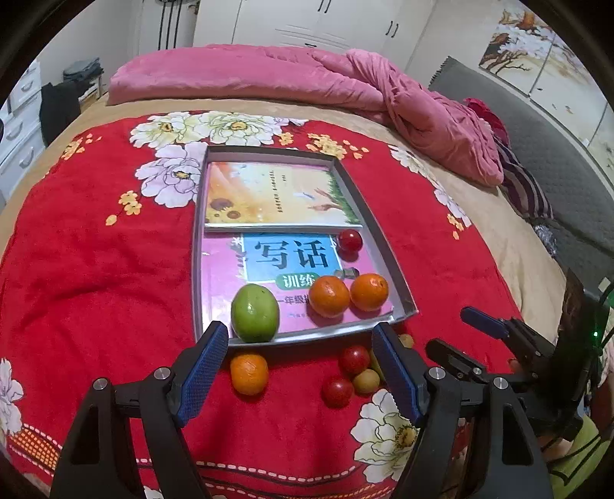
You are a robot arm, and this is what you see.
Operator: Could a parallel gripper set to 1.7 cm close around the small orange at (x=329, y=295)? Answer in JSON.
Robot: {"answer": false}
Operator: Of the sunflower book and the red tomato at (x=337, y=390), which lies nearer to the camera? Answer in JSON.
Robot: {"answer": "red tomato"}
